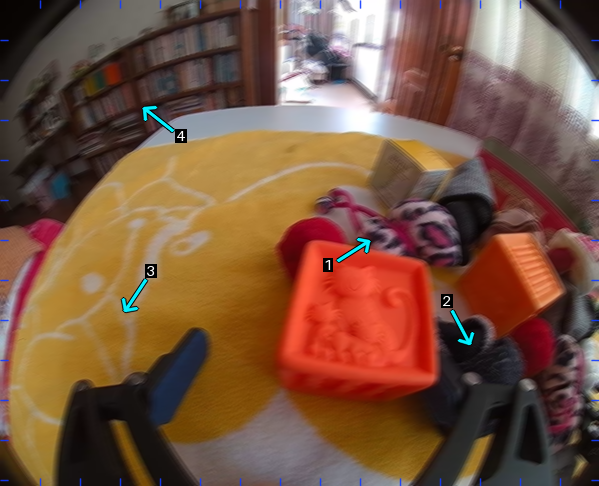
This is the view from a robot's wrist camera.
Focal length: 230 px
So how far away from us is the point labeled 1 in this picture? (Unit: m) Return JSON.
{"value_m": 0.135}
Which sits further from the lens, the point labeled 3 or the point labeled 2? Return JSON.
{"value": "point labeled 3"}
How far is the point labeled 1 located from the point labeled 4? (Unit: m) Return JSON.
{"value_m": 1.805}
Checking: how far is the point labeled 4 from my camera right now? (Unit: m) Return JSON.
{"value_m": 1.032}
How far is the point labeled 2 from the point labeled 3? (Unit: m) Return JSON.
{"value_m": 0.207}
